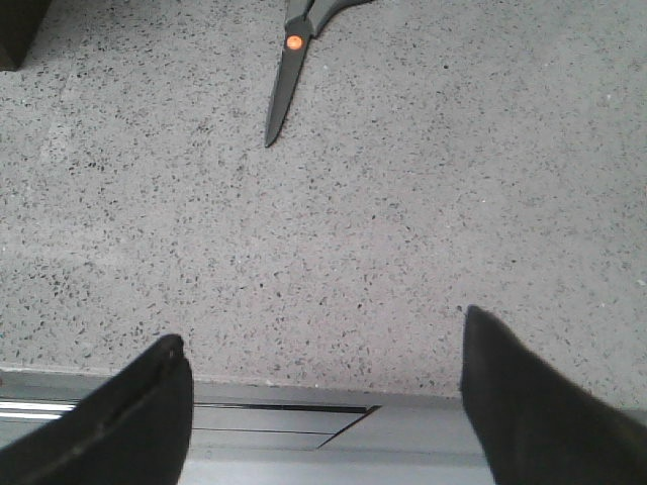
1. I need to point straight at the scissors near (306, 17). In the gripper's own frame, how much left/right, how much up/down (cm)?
left: 1.4 and up: 8.7
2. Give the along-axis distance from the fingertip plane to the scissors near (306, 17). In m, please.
0.266
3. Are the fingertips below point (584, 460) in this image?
no
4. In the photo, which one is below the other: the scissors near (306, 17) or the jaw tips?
the jaw tips
